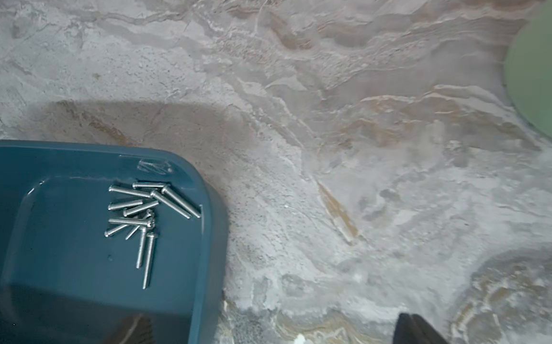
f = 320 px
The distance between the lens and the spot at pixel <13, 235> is 323 mm.
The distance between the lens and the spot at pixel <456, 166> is 242 mm.
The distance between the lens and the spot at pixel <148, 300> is 281 mm.
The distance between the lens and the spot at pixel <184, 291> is 274 mm.
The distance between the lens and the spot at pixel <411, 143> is 252 mm.
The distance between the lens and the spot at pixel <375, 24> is 276 mm.
